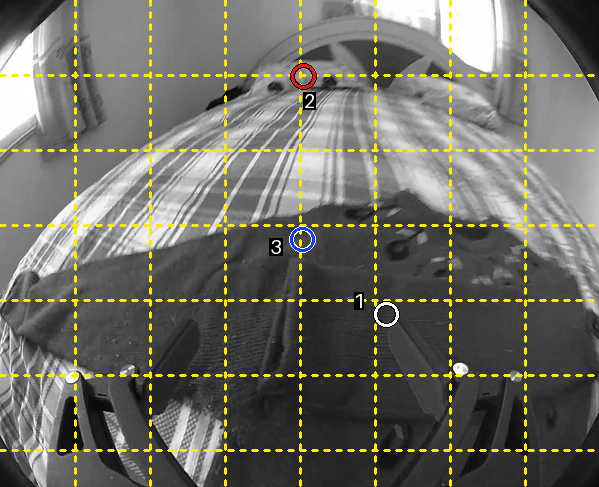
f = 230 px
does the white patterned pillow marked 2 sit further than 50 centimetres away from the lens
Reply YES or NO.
YES
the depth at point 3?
19.4 centimetres
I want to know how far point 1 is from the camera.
14.1 centimetres
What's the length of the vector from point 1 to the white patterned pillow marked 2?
114.5 centimetres
